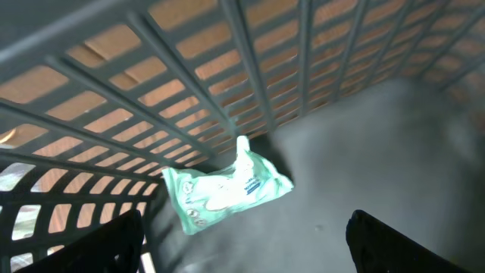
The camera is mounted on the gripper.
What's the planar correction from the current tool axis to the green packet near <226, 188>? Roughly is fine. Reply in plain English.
In the gripper frame, pointing the fingers straight at the green packet near <226, 188> calls for a shift of 0.02 m to the left and 0.08 m down.

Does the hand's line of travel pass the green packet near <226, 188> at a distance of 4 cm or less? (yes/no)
no

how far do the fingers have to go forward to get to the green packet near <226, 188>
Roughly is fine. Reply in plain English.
The fingertips would draw level with the green packet near <226, 188> after a forward move of 0.13 m.

